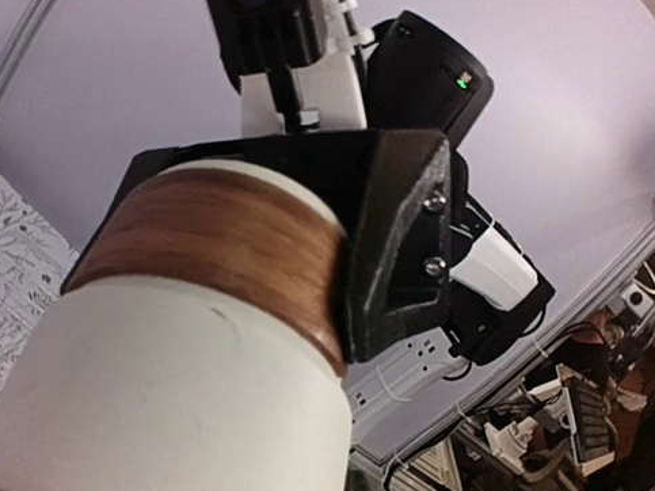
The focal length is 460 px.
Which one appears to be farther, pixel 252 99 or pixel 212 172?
pixel 252 99

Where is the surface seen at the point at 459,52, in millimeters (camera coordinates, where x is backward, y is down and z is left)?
(-202, -92, -63)

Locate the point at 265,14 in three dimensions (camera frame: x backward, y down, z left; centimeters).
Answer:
(-13.8, -7.6, 2.0)

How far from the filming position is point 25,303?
0.518 m

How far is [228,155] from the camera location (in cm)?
16.0

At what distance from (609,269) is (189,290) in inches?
31.73

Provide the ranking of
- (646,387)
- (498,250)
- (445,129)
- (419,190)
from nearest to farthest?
(419,190) < (445,129) < (498,250) < (646,387)

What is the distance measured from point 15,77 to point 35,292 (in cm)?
41.1

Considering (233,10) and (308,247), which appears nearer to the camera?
(308,247)

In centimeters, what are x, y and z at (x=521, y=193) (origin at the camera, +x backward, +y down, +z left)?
(-67.2, -8.2, -30.0)

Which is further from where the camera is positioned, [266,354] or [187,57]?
[187,57]

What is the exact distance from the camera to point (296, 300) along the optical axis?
0.080m

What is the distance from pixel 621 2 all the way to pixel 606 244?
0.404 m

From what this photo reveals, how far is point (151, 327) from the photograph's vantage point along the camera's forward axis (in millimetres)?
62

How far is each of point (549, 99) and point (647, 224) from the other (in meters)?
0.284

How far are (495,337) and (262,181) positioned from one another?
43.4cm

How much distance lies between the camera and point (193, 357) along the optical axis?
0.062 m

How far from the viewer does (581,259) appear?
2.283 ft

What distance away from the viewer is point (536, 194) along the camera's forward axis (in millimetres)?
671

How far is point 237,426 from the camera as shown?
0.059m

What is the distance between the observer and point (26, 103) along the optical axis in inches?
26.40

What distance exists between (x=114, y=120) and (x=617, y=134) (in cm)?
81.0

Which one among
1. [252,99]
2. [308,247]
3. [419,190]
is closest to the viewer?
[308,247]
